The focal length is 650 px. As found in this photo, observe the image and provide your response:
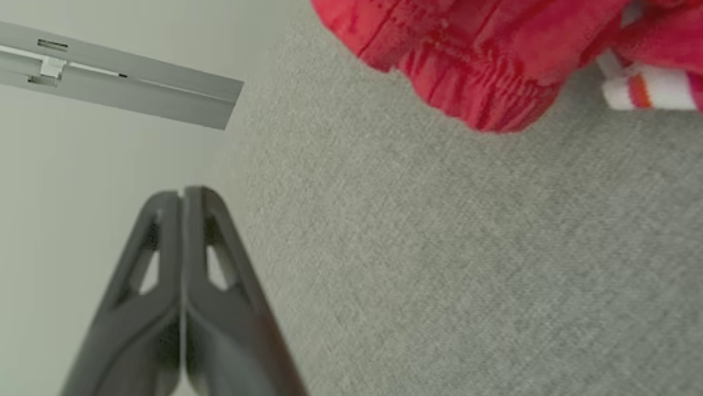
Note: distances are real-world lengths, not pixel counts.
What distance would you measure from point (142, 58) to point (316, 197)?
52.5 centimetres

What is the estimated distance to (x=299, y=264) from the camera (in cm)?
30.2

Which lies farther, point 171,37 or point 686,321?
point 171,37

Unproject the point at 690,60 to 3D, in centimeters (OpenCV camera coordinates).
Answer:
(6.7, -2.8, 15.4)

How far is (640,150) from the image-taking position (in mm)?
178

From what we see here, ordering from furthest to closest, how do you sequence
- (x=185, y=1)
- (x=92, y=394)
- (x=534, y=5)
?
(x=185, y=1) → (x=534, y=5) → (x=92, y=394)

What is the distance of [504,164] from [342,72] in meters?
0.110

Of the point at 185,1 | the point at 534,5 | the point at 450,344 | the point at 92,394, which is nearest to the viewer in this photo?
the point at 92,394

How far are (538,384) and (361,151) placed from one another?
11.7 cm

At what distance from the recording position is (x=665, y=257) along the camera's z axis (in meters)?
0.169

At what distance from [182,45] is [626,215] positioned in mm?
654

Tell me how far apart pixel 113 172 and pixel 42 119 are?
12.1 cm

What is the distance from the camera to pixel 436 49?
175 millimetres

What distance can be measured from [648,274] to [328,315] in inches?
5.13

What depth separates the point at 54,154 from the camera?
30.60 inches

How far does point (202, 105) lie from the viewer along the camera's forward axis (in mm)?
808

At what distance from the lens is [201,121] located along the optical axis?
81.9cm

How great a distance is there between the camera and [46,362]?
0.980m

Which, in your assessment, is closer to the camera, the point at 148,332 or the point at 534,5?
the point at 148,332

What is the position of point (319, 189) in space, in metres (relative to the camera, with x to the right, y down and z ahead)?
(-0.014, -0.004, 0.300)

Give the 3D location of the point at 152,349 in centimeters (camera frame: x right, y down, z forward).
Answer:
(-2.2, 1.8, 7.3)

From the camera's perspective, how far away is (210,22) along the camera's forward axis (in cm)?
74.5
